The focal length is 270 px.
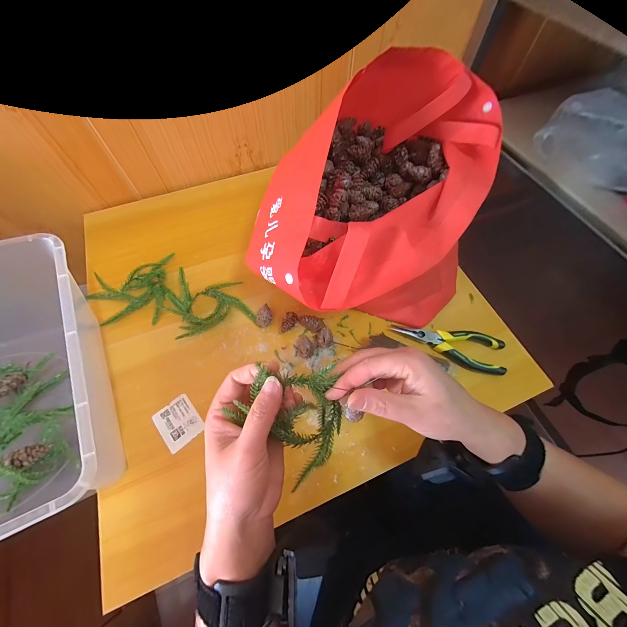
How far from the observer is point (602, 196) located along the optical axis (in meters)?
0.47

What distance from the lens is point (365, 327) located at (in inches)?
16.56

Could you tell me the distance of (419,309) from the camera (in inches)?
15.60

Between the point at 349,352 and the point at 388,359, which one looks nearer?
the point at 388,359

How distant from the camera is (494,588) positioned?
175mm

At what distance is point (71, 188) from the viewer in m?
0.49

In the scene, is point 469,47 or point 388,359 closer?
point 388,359

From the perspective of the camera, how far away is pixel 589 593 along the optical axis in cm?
15.6

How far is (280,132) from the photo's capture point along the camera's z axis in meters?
0.55

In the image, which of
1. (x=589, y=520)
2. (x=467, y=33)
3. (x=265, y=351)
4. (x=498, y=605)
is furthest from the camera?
(x=467, y=33)

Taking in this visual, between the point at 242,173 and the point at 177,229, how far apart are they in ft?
0.61

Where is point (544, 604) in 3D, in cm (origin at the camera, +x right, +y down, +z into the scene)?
(13.5, 17.0, 16.0)

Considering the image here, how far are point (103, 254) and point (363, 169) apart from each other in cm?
46.9

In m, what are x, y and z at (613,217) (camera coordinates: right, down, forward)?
(0.501, -0.161, 0.456)

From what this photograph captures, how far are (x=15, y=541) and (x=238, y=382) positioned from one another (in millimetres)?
519

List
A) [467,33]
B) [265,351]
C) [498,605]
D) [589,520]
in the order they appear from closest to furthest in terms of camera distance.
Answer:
[498,605] → [589,520] → [265,351] → [467,33]

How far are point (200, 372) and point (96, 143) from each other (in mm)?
416

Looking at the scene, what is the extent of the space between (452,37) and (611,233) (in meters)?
0.48

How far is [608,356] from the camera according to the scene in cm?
51.1

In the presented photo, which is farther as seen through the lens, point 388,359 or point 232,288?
point 232,288

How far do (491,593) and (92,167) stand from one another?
72.5 cm

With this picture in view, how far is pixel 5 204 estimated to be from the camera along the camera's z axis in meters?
0.47

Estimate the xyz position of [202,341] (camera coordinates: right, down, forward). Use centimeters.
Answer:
(-16.4, 4.2, 40.5)
